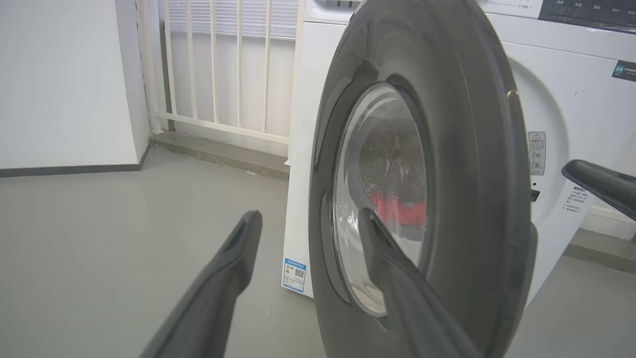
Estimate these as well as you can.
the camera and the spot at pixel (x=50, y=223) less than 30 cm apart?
no
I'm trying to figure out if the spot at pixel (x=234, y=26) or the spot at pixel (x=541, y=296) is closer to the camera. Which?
The spot at pixel (x=541, y=296) is nearer.
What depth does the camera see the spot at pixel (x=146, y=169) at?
133 cm, roughly.
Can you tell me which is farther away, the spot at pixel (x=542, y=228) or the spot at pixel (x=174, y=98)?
The more distant is the spot at pixel (x=174, y=98).
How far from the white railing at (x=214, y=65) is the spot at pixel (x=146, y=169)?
Estimated: 70 cm.
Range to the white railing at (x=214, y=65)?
It's 121 cm away.
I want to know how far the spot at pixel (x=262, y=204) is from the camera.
111 cm or so.
